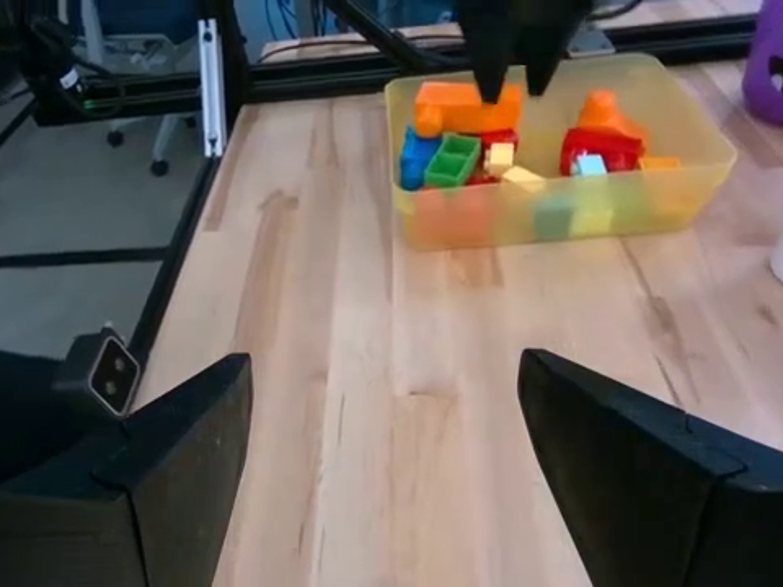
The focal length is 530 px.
Q: To land on the yellow tray near (632, 203), should the orange block near (454, 111) move up or down on screen?
A: Down.
Q: in the photo, which way should the gripper shift sideways to get in line with the pale yellow block near (501, 152)?
A: Right.
Q: which way from the jaws is the green block near (454, 162) in the image, right or left?
A: Right.
